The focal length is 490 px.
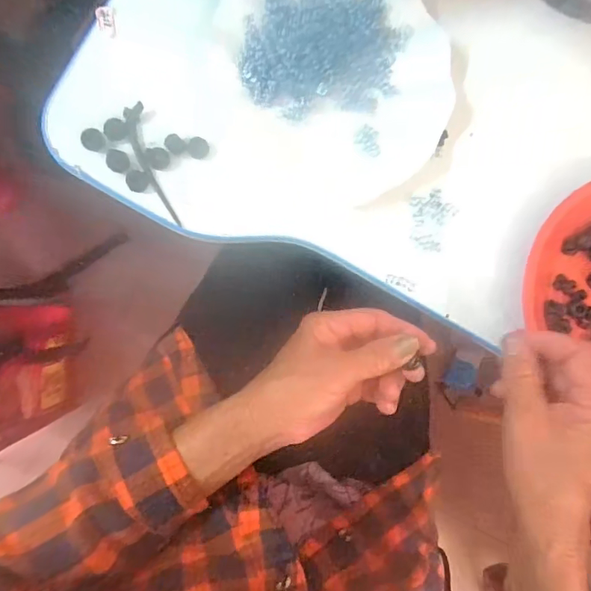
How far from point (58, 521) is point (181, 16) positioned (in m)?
0.38

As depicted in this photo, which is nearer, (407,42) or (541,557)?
(541,557)

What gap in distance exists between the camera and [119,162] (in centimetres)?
37.3

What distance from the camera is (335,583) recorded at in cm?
34.8

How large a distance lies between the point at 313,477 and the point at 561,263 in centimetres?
27.6

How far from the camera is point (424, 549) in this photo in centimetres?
45.6

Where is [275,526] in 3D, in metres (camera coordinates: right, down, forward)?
(-0.014, 0.165, 0.348)

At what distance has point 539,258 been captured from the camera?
37.9cm

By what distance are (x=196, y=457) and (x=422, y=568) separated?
0.23 metres

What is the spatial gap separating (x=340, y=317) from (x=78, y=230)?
0.93 metres

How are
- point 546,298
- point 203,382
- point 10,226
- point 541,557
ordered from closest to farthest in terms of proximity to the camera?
point 541,557 → point 546,298 → point 203,382 → point 10,226

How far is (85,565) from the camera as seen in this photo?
0.30m

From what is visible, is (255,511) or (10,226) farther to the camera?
(10,226)

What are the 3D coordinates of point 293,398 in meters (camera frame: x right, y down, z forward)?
(-0.001, 0.069, 0.325)

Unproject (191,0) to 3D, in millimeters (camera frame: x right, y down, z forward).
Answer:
(-83, -236, 402)

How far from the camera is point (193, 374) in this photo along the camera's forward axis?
1.457ft

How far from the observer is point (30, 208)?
100.9 centimetres

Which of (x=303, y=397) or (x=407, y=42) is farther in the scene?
(x=407, y=42)

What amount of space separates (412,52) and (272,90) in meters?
0.11

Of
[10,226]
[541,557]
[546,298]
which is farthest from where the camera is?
[10,226]

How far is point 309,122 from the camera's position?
385mm

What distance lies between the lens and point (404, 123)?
1.250 ft

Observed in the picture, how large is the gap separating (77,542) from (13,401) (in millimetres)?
506
